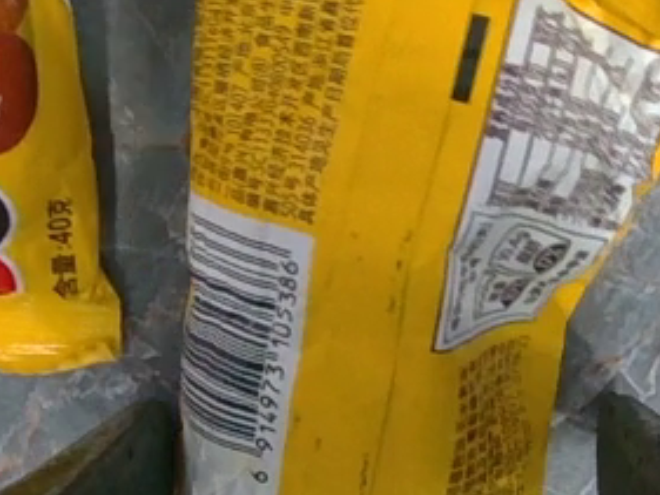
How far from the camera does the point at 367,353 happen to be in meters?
0.128

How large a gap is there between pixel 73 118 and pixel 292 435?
1.90 inches

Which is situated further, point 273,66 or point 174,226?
point 174,226

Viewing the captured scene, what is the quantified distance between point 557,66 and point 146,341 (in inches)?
2.76

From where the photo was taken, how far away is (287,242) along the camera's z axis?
124 mm

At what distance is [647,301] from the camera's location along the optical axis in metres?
0.141

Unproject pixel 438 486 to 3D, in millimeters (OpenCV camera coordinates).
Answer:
(15, 32, 134)

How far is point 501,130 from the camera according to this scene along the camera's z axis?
0.391ft

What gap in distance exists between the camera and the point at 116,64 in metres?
0.135

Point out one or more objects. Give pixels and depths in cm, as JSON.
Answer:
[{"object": "yellow bag", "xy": [369, 270], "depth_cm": 12.4}]

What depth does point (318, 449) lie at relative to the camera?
13.2cm

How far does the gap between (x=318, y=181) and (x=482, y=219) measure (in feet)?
0.067

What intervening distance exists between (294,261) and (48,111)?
34 millimetres

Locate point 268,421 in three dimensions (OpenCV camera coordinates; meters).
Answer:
(-0.008, 0.023, 0.133)

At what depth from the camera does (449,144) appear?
0.390 ft

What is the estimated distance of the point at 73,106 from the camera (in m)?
0.126
